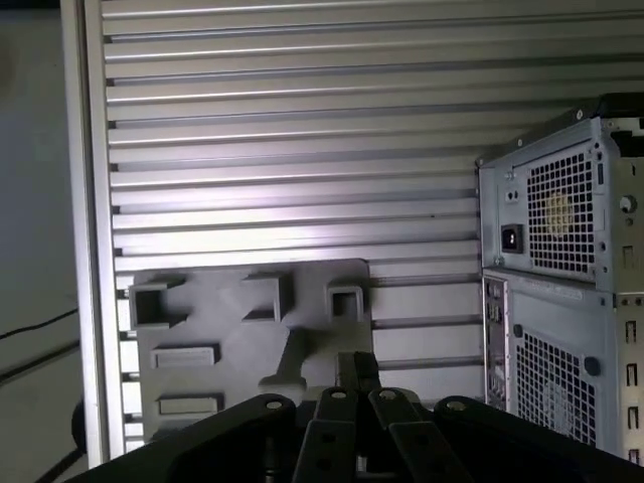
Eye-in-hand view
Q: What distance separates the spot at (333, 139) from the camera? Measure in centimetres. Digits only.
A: 36.7
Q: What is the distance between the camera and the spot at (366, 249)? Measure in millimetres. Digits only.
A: 370
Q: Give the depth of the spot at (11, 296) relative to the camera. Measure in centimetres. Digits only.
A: 118.4
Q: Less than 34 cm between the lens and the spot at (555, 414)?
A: Yes
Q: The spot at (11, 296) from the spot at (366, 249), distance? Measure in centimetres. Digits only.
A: 128.2
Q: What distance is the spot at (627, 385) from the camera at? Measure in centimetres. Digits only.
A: 20.0
